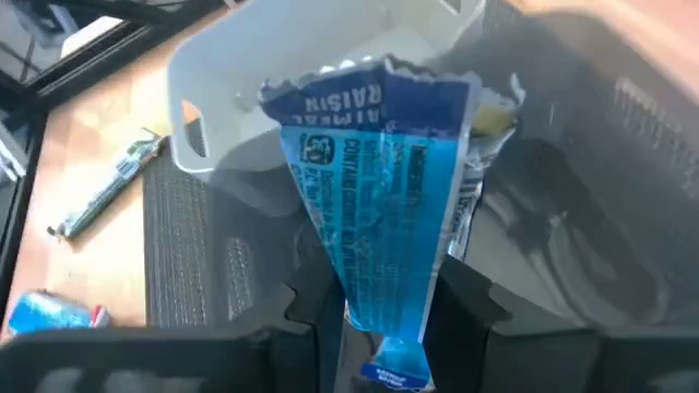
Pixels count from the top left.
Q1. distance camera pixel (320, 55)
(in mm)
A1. 315 mm

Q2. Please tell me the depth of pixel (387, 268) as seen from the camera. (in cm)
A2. 7.5 cm

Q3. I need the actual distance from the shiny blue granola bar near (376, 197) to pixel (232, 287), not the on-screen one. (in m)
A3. 0.214 m

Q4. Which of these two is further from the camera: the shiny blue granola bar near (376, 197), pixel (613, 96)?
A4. pixel (613, 96)

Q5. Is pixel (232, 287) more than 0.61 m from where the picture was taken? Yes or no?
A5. no

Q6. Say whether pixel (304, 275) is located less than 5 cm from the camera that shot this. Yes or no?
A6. no

